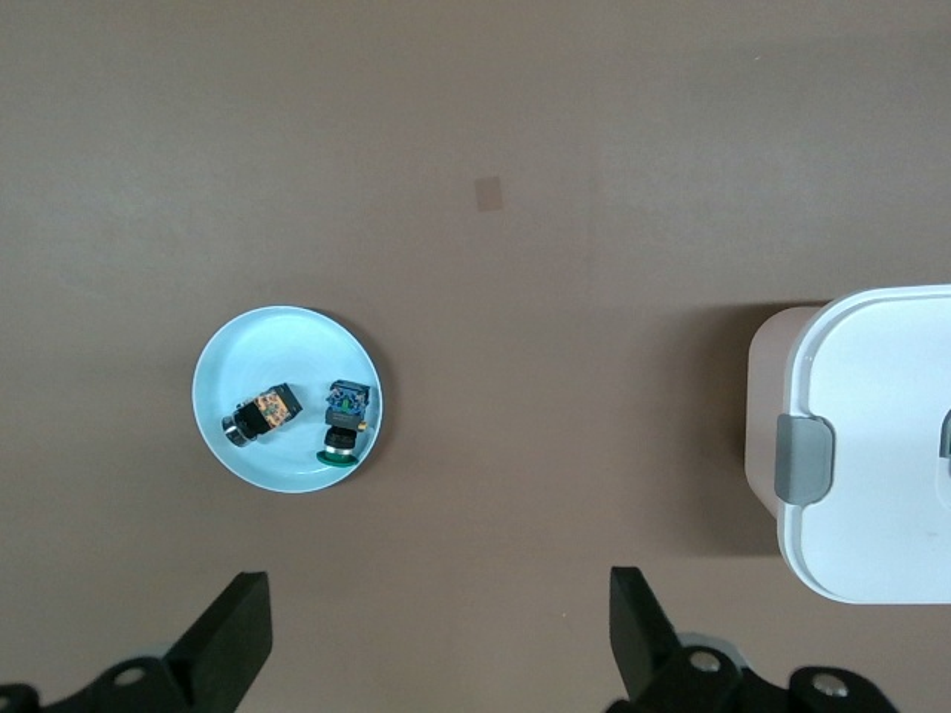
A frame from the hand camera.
The plate at 284,351 measures 186 millimeters across.
Along the camera's viewing axis, the plate at 284,351 is 562 millimeters out.
The actual distance between the plate at 284,351 and the orange switch at 262,418 is close to 68 millimeters.
